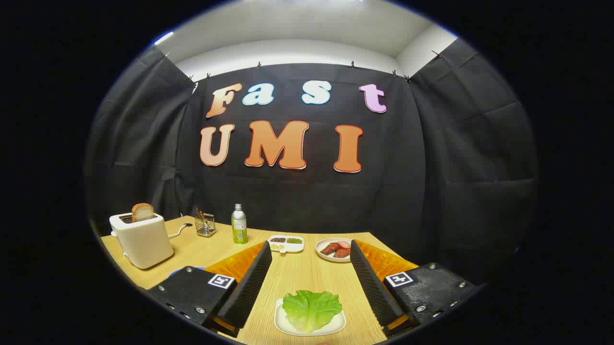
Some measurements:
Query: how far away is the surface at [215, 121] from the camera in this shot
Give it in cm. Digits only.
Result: 90.2
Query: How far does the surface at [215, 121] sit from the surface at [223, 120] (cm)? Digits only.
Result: 7.9
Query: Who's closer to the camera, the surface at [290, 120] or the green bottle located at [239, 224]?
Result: green bottle located at [239, 224]
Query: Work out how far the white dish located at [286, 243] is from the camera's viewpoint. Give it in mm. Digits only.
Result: 597
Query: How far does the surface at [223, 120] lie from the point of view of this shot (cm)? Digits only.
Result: 89.4
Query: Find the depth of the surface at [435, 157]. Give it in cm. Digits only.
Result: 69.0
